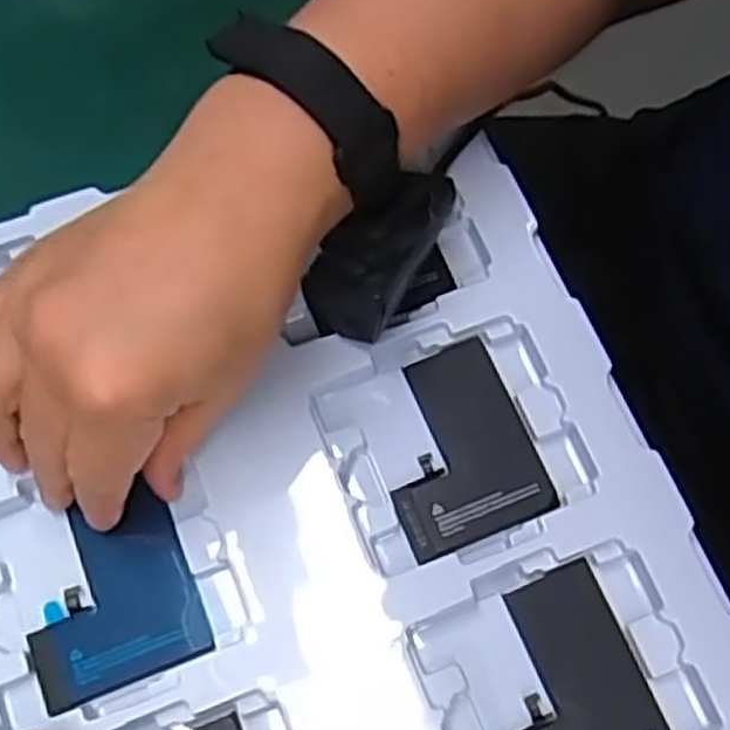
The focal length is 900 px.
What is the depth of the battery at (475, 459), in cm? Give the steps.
Endpoints: (413, 363), (491, 536)
Actual size: about 7.4 cm
Size in pixels = sqrt((491 - 413)^2 + (536 - 363)^2) = 190 px
Depth = focal length * actual size / size in pixels = 900 * 7.4 / 190 = 35.1 cm
